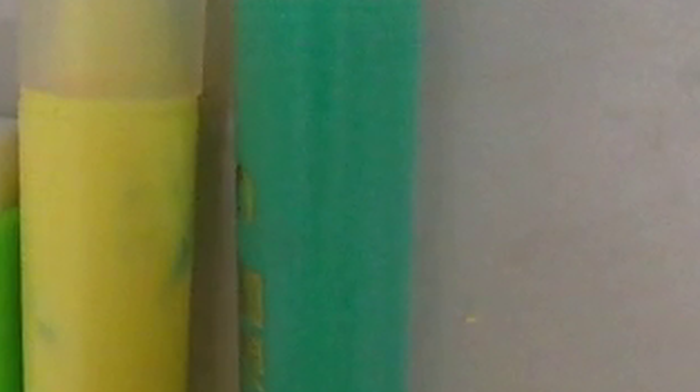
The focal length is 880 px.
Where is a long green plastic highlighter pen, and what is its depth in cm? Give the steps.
Position in the image: (326, 226)
Edges: (241, 314), (409, 314)
Size in the image = 409 - 241 = 168 px
Physical size: about 1.4 cm
Distance = focal length * physical size / size in the image = 880 * 1.4 / 168 = 7.3 cm
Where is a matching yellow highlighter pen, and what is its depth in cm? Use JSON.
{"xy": [114, 337], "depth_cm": 7.5}
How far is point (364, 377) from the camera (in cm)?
7.4
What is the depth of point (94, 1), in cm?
6.7
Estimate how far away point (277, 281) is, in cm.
7.0
